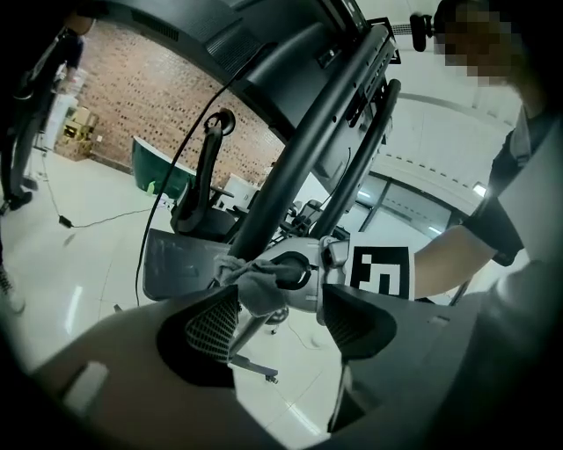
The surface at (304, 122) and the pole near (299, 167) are 2.7 in apart.
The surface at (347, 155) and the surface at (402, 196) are 133.3 in apart.
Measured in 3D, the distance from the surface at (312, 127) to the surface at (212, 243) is 17.4 in.
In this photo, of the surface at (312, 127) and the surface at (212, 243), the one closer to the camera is the surface at (312, 127).
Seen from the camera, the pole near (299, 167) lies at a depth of 6.6 in.
